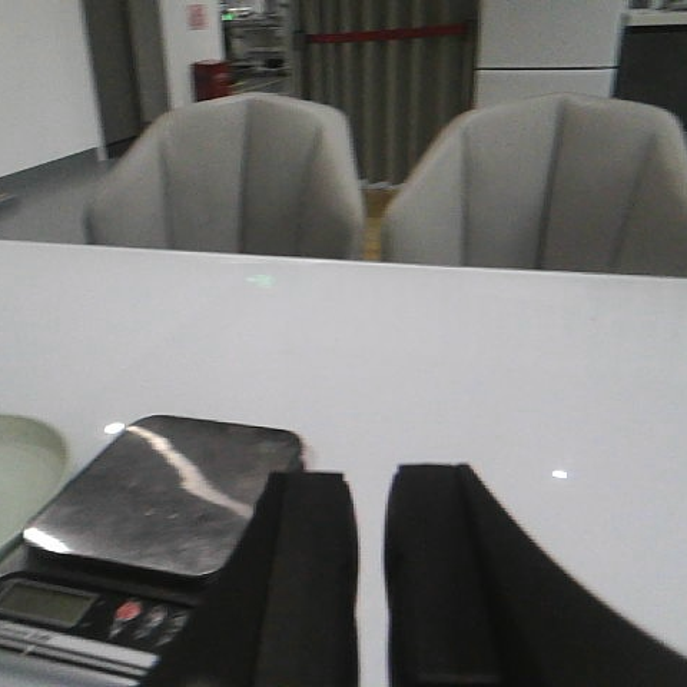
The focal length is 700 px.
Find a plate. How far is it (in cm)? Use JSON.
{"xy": [6, 461], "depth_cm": 53.3}
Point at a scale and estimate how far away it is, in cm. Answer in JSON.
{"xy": [108, 573], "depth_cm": 39.6}
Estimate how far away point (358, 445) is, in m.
0.547
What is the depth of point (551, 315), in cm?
74.8
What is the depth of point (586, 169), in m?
1.096
